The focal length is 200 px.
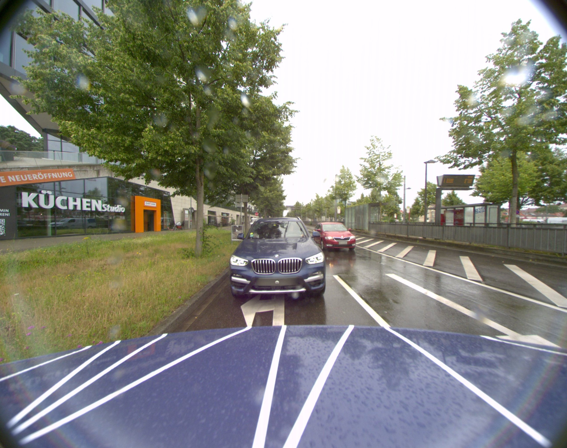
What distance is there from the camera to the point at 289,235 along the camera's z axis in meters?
5.57

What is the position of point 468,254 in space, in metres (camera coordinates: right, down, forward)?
(7.75, 1.18, 8.42)

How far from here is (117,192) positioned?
110ft

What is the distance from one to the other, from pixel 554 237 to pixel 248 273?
29.9 feet

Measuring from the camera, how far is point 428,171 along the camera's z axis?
1128 cm

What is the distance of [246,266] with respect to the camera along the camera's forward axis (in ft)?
11.1

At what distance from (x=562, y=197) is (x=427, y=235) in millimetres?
27406

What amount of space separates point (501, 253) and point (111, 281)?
12201 millimetres

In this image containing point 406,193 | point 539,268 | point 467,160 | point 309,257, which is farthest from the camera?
point 406,193

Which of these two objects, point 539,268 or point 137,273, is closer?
point 137,273

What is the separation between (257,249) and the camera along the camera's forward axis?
4201mm

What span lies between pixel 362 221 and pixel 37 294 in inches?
828

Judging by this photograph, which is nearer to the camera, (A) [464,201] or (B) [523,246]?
(B) [523,246]

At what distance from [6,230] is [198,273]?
15.7 meters

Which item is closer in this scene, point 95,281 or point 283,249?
point 283,249

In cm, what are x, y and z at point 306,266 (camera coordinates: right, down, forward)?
(37, 68, 338)

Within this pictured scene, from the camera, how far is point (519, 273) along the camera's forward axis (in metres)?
5.99

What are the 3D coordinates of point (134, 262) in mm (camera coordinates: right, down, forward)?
(-5278, 1269, 7015)

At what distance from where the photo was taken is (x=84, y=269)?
18.6ft

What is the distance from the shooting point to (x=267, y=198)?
33.8 metres

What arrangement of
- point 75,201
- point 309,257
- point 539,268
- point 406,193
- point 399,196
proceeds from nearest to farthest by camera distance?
point 309,257 < point 539,268 < point 75,201 < point 406,193 < point 399,196

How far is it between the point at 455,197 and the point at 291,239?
44.2 meters

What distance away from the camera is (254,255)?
3784mm
